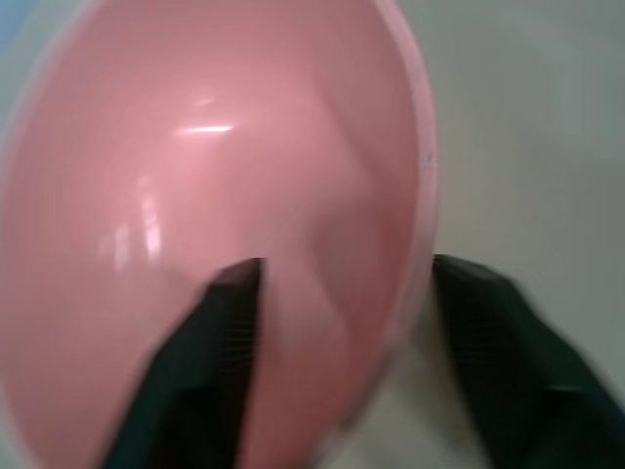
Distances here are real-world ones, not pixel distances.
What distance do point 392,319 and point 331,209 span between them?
5.3 centimetres

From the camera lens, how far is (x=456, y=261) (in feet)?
0.273

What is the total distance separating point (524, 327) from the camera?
0.066 metres

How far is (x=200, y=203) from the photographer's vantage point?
145 millimetres

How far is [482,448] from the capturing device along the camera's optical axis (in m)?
0.075

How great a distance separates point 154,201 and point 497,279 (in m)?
0.123

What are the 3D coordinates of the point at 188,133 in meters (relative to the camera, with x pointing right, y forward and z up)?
(-0.046, 0.144, 0.039)

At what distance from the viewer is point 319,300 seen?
11.0 cm

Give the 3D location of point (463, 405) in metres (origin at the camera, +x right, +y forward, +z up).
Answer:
(0.031, 0.078, -0.035)

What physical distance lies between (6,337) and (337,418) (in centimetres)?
10.6

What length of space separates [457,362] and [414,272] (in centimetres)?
2.3

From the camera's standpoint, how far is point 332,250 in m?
0.114

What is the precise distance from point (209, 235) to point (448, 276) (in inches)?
3.61

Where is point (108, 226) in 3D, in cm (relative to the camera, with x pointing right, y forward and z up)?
(-7.7, 14.5, 0.4)

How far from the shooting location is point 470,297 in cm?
7.6

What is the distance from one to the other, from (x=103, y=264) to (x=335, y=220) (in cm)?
8.9

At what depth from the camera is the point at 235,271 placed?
0.089 m

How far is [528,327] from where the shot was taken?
67 millimetres
